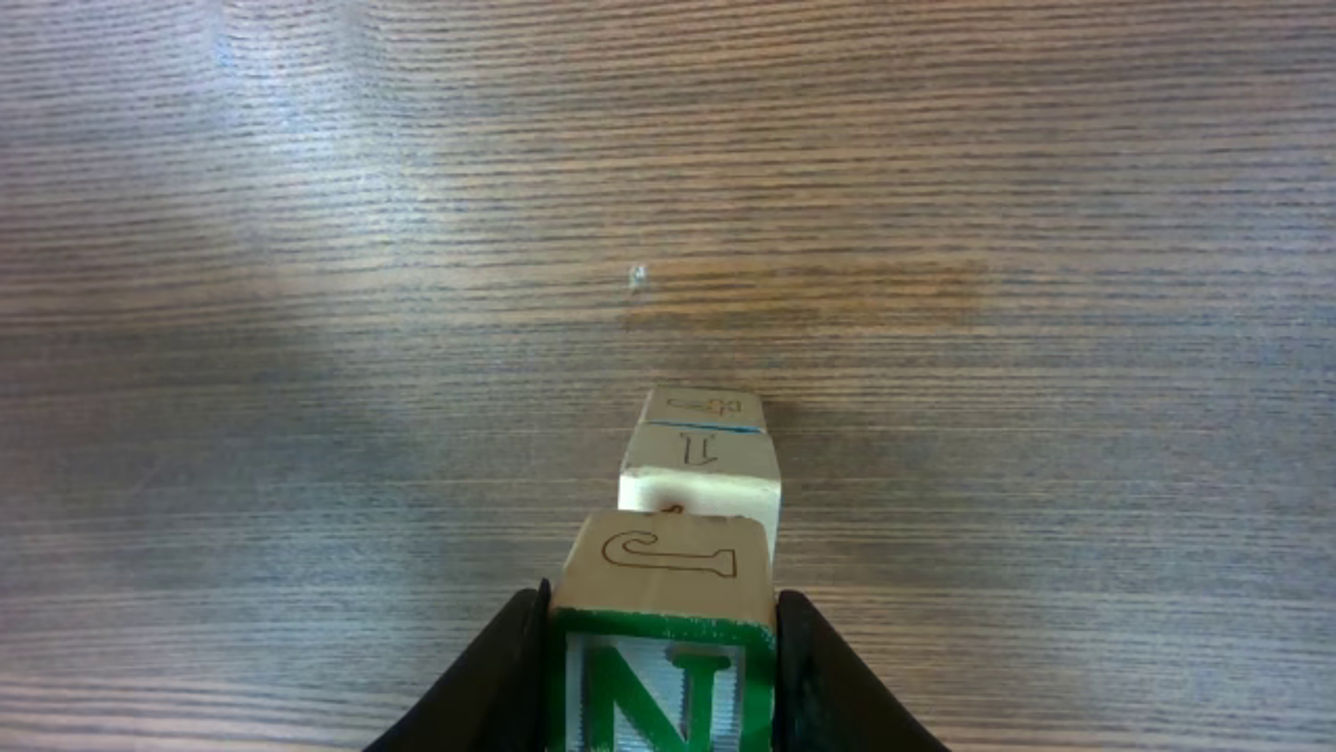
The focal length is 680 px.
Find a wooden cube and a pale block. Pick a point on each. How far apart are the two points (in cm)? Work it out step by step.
Wooden cube: at (660, 619), depth: about 8.5 cm
Pale block: at (698, 471), depth: about 12.9 cm
Offset in the image plane: about 1.4 cm
Depth offset = 12.9 - 8.5 = 4.4 cm
Distance = sqrt(offset in the image plane^2 + depth offset^2) = sqrt(1.4^2 + 4.4^2) = 4.6 cm
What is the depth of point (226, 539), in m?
0.208
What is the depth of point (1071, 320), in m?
0.172
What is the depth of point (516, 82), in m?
0.169
